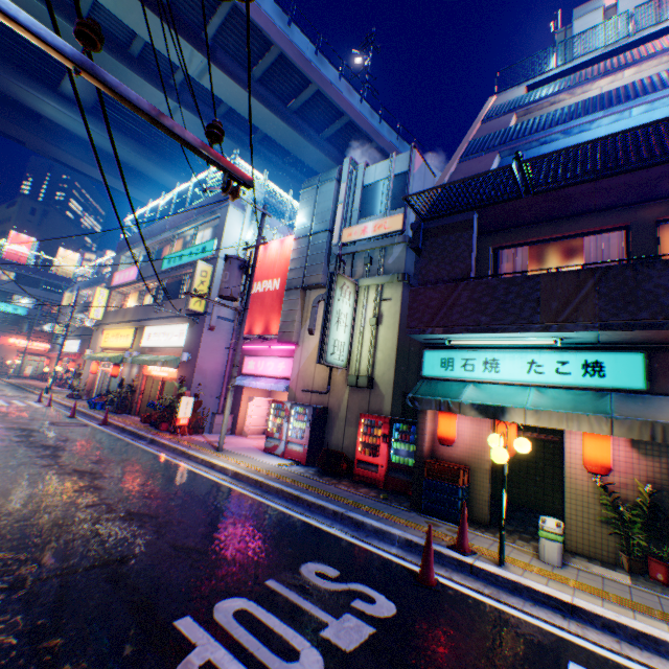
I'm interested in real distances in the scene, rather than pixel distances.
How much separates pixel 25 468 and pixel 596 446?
1270cm

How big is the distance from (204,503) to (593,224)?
1070cm

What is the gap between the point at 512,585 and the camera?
17.2 feet

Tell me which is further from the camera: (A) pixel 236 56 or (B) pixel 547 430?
(A) pixel 236 56

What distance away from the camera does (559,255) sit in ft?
26.9

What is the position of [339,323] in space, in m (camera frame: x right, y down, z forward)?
(0.17, -0.40, 12.13)

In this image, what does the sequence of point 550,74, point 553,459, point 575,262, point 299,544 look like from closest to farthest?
point 299,544 < point 575,262 < point 553,459 < point 550,74

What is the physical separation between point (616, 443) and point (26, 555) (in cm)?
1020

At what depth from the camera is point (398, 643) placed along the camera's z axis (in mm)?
3799

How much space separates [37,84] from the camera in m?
28.5

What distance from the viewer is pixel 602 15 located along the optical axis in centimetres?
1393

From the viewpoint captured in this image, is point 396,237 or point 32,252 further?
point 32,252

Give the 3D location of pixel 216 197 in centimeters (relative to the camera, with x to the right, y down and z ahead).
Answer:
(-660, -771, 1877)

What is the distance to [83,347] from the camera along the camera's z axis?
36969 mm

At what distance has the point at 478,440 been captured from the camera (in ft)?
27.5

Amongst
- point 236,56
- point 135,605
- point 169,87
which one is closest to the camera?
point 135,605

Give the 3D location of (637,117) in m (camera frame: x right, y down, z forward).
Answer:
(7.77, -5.57, 8.59)

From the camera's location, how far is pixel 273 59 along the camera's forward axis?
22844 millimetres

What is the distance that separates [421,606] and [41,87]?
1717 inches

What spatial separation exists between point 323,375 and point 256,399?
607 centimetres

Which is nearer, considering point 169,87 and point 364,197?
point 364,197

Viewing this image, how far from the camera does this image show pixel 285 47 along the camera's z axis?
2241cm

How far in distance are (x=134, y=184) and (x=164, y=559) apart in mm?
46957
